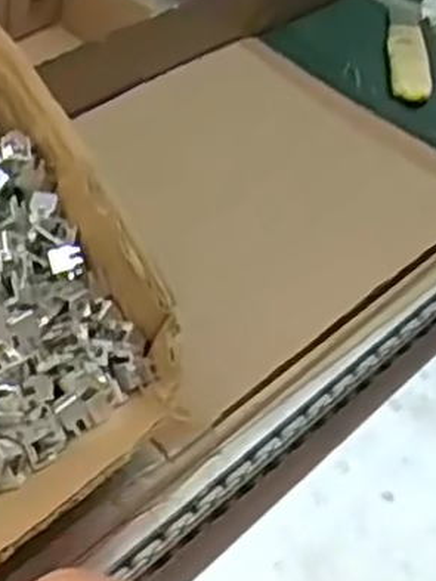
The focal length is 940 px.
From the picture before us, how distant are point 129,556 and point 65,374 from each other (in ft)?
0.245

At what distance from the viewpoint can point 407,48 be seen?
656mm

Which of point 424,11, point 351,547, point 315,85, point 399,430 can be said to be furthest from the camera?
point 424,11

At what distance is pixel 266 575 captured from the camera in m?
0.418

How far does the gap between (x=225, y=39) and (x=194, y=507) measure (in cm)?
33.5

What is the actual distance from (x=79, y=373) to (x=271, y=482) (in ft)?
0.441

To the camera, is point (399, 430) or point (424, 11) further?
point (424, 11)

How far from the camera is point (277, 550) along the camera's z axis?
1.398 feet

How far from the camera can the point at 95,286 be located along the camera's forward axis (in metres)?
0.370

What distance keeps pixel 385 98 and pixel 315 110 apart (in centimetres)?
5.6

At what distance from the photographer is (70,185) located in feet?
1.202

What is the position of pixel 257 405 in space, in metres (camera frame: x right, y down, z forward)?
(0.017, 0.050, 0.407)

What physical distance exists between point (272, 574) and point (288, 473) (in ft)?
0.171

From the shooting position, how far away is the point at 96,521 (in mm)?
346

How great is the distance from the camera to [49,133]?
1.235 feet

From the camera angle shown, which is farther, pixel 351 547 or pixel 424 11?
pixel 424 11

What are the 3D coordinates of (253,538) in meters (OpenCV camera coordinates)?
(0.017, 0.115, 0.433)

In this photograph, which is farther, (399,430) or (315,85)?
(315,85)

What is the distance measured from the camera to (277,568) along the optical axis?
16.53 inches

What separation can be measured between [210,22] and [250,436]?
0.948ft

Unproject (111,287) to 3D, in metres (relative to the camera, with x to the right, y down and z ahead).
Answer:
(-0.041, -0.001, 0.367)

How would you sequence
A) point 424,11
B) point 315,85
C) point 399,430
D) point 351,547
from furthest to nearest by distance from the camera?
point 424,11 > point 315,85 > point 399,430 > point 351,547

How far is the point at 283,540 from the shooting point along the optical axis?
1.421 feet
